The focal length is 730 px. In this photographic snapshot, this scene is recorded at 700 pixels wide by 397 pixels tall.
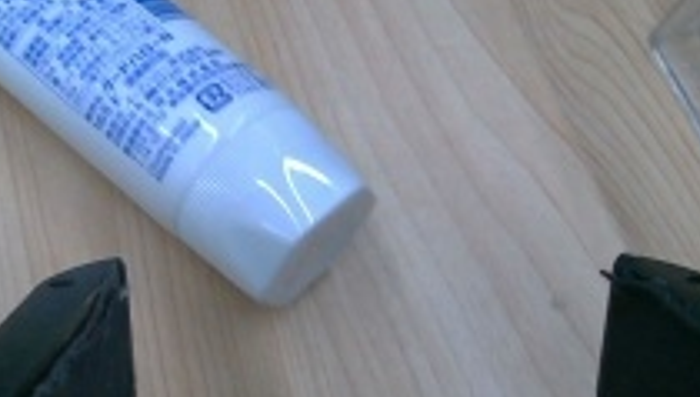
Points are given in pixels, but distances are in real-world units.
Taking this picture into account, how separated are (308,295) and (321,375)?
0.065ft

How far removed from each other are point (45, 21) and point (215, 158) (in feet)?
0.18

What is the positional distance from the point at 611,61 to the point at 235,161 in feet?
0.43

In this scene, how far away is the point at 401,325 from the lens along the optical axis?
178mm

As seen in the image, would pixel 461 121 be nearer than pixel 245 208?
No

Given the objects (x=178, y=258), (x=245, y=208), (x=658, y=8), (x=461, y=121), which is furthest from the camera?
(x=658, y=8)

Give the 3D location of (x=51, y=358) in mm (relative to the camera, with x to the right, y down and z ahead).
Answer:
(-29, 16, 69)

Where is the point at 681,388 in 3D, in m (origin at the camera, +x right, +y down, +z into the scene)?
(0.038, 0.022, 0.084)

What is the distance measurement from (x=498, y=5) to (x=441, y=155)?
5.6cm

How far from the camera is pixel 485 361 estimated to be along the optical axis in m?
0.18

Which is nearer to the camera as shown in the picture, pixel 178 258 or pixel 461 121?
pixel 178 258

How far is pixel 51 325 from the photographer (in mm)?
76

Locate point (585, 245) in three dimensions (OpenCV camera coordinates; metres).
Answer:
(0.062, 0.013, 0.197)

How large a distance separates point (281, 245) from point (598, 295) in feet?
0.30

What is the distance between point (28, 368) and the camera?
66 millimetres

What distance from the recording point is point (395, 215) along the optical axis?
0.622 ft

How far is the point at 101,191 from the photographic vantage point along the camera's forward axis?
6.95 inches

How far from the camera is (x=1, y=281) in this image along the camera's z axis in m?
0.16

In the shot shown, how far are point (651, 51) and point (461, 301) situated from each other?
0.11 meters

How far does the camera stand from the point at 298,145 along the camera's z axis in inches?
5.91

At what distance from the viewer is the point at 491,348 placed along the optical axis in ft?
0.59

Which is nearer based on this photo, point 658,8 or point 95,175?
point 95,175

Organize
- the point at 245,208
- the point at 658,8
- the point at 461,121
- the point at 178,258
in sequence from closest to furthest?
the point at 245,208
the point at 178,258
the point at 461,121
the point at 658,8
